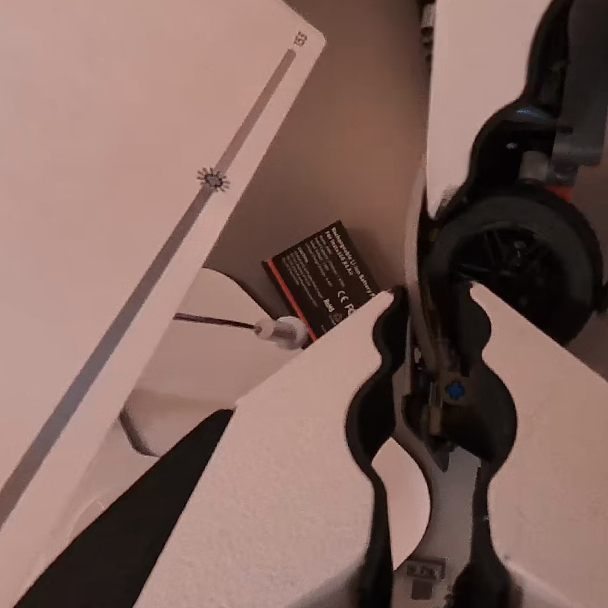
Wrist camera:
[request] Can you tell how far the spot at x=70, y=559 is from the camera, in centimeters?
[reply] 7.7 cm.
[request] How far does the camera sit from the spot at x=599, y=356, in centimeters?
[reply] 23.8 cm.
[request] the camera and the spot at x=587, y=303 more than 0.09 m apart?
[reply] Yes.
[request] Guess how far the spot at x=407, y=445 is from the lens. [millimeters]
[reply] 258 mm.
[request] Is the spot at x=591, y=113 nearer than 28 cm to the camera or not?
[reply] Yes.
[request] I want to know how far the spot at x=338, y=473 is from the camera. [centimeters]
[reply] 8.2 cm.
